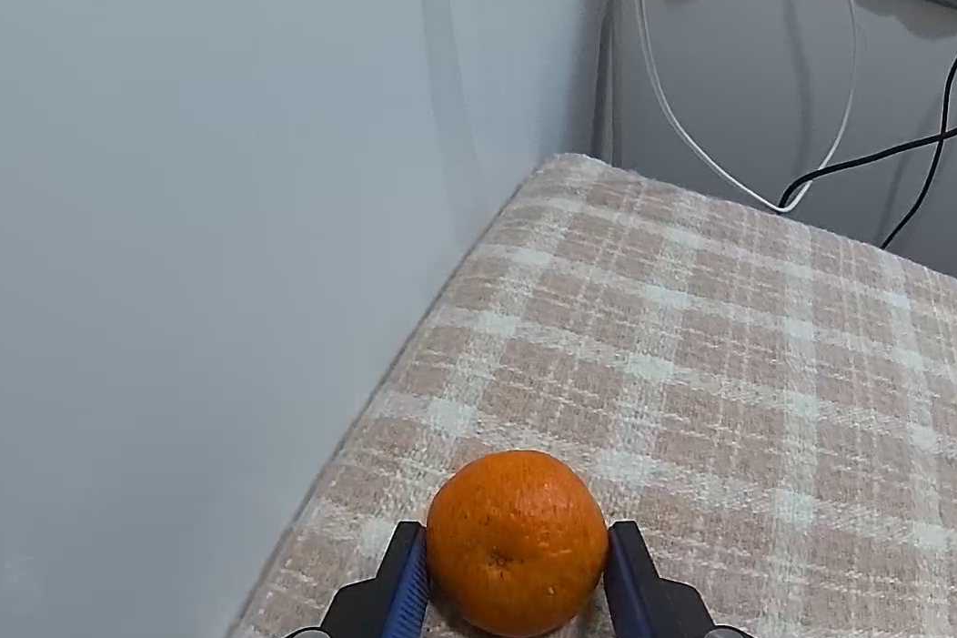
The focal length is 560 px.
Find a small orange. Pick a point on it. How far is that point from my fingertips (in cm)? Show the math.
Where the fingertips would meet: at (517, 539), depth ≈ 13.1 cm
Small orange: at (516, 526), depth ≈ 10.4 cm
Ahead = object depth - fingertip depth = 10.4 - 13.1 = -2.7 cm
Right of the fingertips ≈ 0.0 cm
Down from the fingertips ≈ -1.0 cm
Distance = sqrt(ahead^2 + right^2 + down^2) = sqrt((-2.7)^2 + 0.0^2 + (-1.0)^2) = 2.9 cm
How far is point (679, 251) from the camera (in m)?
0.205
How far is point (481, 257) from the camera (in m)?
0.196
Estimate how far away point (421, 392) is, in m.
0.156
